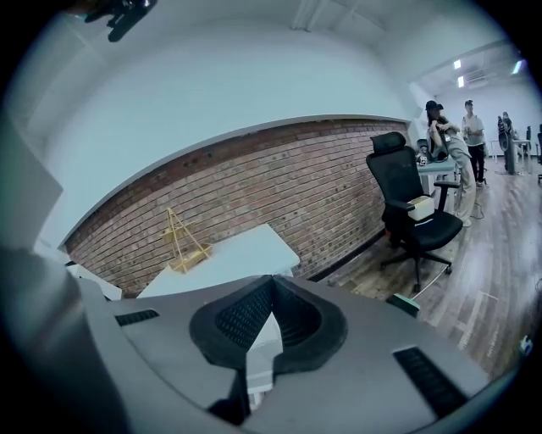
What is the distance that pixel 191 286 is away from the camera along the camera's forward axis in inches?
16.63

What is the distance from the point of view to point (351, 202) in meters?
1.158

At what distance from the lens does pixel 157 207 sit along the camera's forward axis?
789 millimetres

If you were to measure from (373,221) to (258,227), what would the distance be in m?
1.334

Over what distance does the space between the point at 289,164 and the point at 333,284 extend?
45.03 inches

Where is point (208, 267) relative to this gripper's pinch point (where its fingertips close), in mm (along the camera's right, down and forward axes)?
(-298, 206, 448)

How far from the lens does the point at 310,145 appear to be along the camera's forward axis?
99.8 cm

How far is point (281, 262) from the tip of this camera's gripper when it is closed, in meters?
0.328

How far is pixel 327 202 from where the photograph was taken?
42.98 inches

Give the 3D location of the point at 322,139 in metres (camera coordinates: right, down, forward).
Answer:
(0.449, -0.666, 1.016)

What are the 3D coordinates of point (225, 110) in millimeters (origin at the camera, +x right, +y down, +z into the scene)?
(-315, -699, 704)

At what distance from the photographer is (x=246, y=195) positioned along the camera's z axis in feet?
3.064

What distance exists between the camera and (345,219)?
1159mm

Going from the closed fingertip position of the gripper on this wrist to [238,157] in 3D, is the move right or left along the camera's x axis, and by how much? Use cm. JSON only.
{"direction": "left", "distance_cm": 24.3}

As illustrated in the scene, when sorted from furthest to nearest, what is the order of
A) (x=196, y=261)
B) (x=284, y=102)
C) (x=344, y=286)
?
1. (x=344, y=286)
2. (x=284, y=102)
3. (x=196, y=261)

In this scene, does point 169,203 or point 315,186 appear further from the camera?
point 315,186

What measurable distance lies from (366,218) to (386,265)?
0.541 m

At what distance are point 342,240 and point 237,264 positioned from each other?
109.3 cm

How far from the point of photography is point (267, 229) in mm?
822

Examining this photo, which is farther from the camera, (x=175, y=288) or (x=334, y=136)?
(x=334, y=136)

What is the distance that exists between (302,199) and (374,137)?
33.21 inches

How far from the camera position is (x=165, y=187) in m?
0.791

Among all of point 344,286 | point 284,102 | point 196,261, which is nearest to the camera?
point 196,261

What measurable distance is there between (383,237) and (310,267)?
3.565 ft

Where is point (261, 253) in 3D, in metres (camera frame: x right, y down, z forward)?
(-0.047, 0.169, 0.533)

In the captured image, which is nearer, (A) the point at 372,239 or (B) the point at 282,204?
(B) the point at 282,204

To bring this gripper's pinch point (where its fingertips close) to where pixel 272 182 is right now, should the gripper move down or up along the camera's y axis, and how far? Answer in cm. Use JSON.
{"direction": "up", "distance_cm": 29.0}
